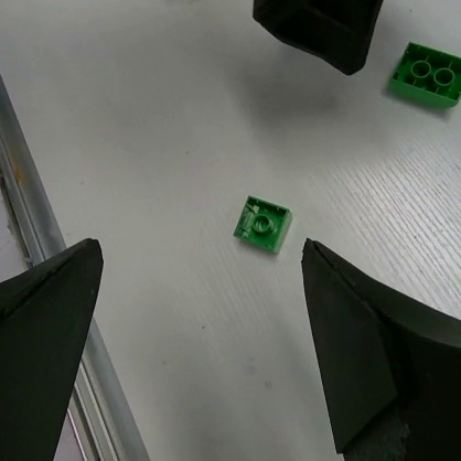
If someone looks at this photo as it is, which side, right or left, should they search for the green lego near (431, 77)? right
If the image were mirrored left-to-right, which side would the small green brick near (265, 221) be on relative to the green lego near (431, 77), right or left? right
